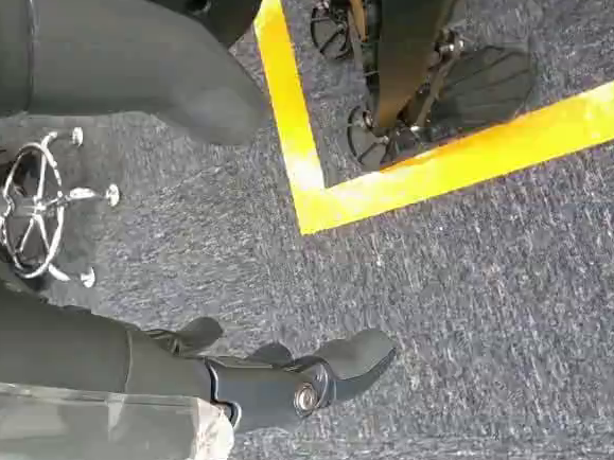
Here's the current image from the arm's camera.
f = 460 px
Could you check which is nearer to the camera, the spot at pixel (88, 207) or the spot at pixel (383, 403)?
the spot at pixel (383, 403)

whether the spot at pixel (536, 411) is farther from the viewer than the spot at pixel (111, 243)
no

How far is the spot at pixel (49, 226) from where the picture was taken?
roughly 1056 mm

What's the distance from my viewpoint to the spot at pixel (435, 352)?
roughly 616 mm

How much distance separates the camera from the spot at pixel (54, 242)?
roughly 1033 mm

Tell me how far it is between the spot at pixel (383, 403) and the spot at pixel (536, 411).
roughly 189 mm

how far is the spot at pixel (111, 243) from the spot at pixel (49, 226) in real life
roughly 222 mm

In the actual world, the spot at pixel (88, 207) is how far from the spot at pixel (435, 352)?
roughly 804 mm

